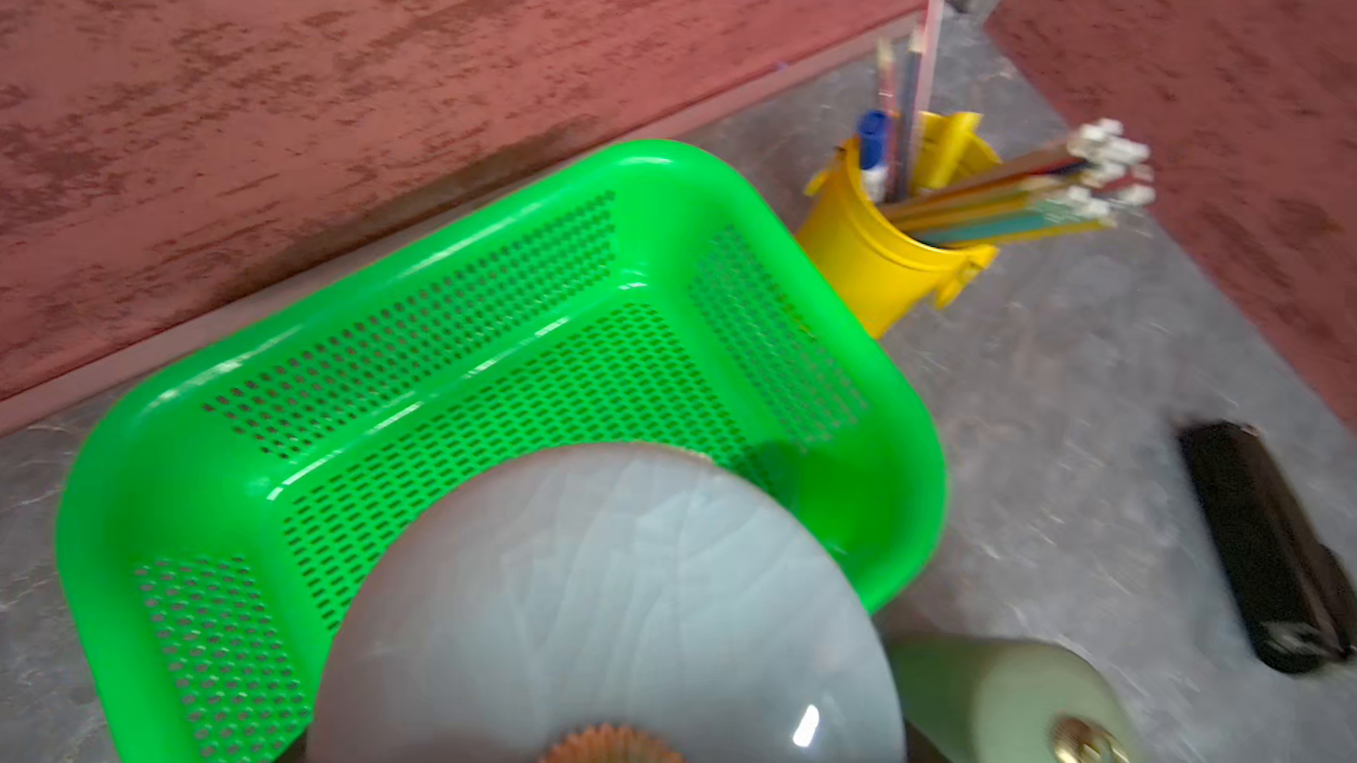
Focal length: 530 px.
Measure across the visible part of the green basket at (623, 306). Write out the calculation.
Actual size ≈ 38.2 cm
Edge pixels: (74, 616), (866, 334)
Size in the image = √((866 − 74)² + (616 − 334)²) = 841 px
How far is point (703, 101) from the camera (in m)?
0.487
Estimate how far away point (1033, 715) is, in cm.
24.4
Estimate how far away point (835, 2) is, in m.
0.476
